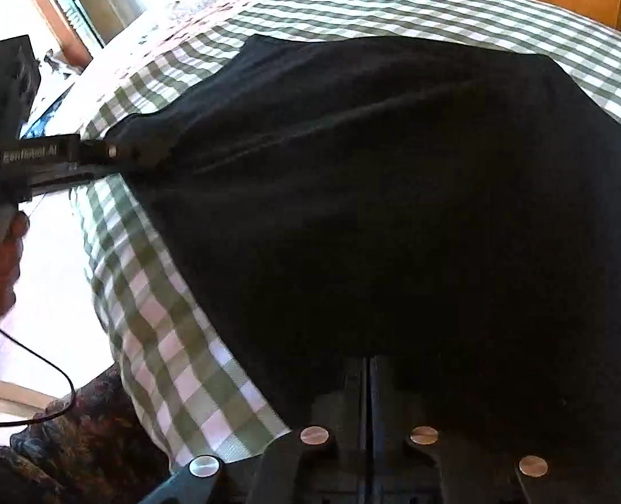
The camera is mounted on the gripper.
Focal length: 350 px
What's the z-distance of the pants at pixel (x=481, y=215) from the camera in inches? 6.0
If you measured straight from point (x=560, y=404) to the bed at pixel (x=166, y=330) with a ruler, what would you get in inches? 7.6
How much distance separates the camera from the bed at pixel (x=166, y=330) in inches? 7.0
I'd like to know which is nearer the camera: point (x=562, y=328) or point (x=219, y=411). point (x=562, y=328)
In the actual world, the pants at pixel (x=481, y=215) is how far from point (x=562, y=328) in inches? 2.6
